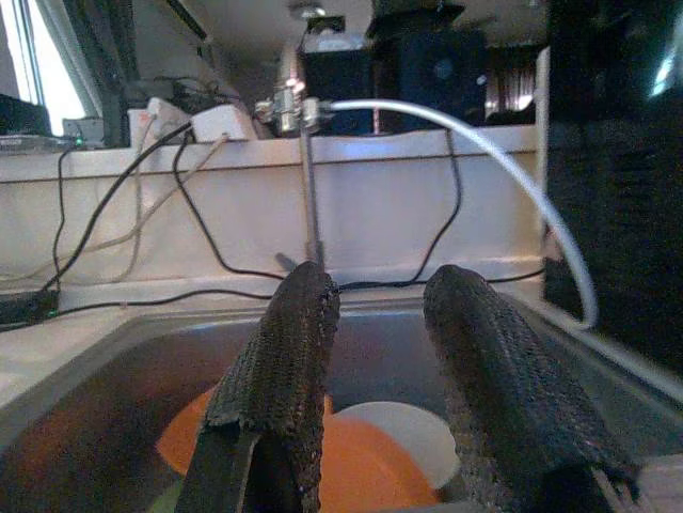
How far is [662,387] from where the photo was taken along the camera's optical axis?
1.096 feet

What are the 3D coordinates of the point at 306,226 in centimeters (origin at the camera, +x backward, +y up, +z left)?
(-64.3, 4.9, 5.9)

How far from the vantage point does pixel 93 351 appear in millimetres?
508

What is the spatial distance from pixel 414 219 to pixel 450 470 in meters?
0.339

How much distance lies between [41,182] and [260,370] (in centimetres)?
72.6

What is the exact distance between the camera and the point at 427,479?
1.454ft

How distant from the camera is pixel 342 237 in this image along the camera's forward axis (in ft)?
2.134

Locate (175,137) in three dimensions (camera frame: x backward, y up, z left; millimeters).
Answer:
(-619, 177, 248)

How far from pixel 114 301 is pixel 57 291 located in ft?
0.284

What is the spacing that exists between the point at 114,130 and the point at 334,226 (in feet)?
1.231

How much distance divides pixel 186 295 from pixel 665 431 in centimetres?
58.9

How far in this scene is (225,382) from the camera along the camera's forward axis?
6.8cm

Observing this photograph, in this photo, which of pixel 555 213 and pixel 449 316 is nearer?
pixel 449 316

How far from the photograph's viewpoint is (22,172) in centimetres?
61.5

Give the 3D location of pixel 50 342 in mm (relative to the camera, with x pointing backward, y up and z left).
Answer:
(-540, -105, 375)

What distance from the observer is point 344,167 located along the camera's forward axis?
623 millimetres

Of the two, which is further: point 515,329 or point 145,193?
point 145,193

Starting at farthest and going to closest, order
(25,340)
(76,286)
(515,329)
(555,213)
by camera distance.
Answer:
(76,286) > (25,340) > (555,213) > (515,329)

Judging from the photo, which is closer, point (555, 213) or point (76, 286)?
point (555, 213)

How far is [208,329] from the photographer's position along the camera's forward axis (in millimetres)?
571

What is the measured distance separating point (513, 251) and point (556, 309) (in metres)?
0.149

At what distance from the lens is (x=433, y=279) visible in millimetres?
100

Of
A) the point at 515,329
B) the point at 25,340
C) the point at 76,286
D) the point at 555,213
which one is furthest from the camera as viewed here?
the point at 76,286
